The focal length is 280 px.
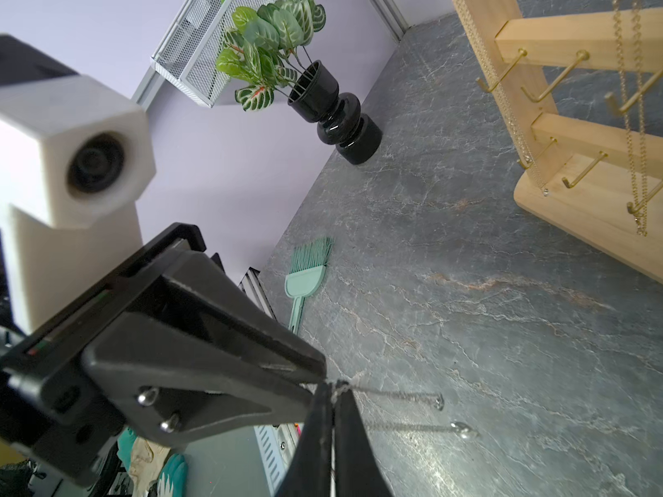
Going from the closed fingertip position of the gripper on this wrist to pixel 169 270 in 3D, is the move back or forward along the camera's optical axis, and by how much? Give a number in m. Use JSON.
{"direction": "forward", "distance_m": 0.029}

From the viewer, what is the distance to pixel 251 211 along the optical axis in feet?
2.23

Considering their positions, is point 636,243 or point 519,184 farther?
point 519,184

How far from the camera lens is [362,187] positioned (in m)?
0.55

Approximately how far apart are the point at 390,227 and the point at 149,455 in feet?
2.48

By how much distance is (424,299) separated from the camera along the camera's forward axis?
0.36 m

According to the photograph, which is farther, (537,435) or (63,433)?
(537,435)

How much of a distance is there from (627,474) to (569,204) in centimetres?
20.4

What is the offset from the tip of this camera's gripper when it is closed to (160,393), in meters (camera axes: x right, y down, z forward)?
(-0.067, 0.005, 0.014)

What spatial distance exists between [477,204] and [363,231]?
7.49 inches

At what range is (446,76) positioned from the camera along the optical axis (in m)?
0.50

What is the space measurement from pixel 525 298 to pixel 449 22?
55.8cm

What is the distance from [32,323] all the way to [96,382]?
0.096ft

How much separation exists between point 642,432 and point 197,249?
32.0 centimetres

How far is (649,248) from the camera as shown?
0.731ft

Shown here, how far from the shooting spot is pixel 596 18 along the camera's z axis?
146mm

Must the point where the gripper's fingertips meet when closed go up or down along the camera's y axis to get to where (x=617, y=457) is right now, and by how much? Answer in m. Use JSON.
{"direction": "down", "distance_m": 0.091}

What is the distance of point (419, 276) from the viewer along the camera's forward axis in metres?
0.38

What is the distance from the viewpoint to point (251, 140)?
0.63 metres

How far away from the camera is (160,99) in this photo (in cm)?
53.6

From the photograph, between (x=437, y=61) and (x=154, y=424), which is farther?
(x=437, y=61)

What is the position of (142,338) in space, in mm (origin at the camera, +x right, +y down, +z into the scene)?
(-69, 31, 103)

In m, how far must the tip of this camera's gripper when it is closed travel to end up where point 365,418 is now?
0.30

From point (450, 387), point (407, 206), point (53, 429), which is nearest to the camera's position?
point (53, 429)

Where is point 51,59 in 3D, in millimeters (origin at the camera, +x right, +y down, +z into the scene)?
(-92, -58, 89)

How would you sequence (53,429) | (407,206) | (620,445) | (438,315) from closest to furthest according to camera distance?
(53,429), (620,445), (438,315), (407,206)

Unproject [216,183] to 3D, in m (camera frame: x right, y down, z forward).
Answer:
(-0.262, -0.139, 0.628)
